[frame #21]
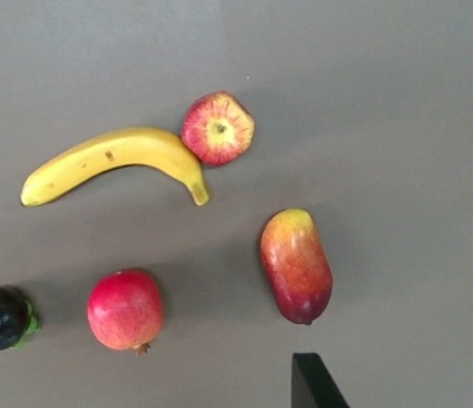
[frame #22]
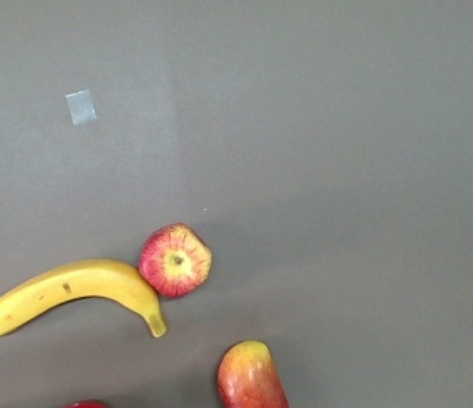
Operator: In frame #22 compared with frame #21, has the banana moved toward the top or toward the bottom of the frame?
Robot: Toward the bottom
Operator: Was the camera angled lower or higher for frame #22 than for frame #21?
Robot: Higher
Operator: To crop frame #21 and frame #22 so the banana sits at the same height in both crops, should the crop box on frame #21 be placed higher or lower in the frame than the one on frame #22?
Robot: Higher
